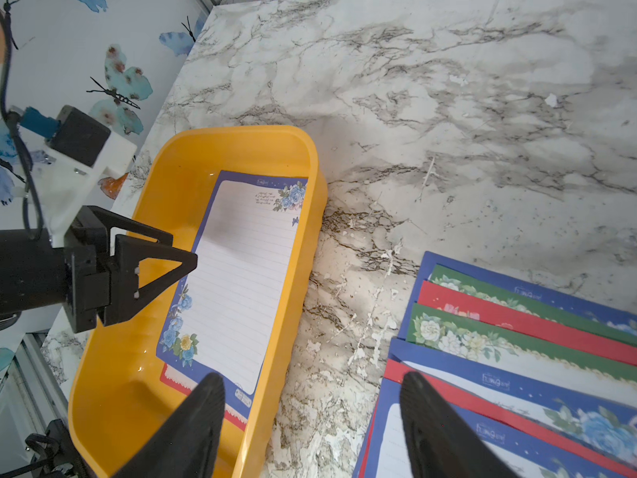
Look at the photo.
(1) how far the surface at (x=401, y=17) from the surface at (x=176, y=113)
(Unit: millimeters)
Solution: 391
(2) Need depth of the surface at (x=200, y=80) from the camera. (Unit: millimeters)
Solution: 476
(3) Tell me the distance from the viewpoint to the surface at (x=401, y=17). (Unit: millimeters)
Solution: 340
